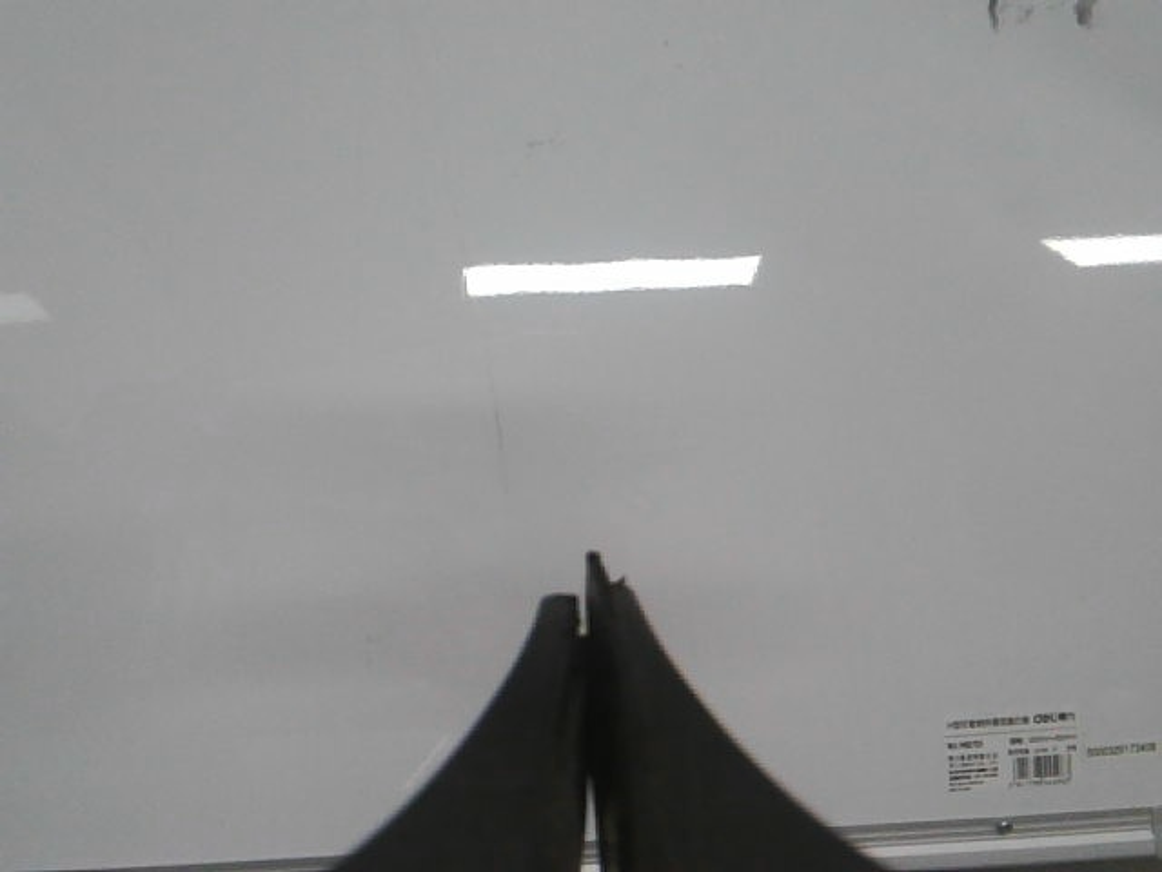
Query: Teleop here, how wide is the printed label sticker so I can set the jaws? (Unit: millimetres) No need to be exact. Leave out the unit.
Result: 27
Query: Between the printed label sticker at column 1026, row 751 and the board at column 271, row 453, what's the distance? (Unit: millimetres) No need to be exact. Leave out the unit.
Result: 288
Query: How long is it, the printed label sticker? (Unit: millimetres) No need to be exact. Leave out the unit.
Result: 50
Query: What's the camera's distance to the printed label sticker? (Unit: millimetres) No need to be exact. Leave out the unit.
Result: 325
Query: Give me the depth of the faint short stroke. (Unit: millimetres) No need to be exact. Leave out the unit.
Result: 308
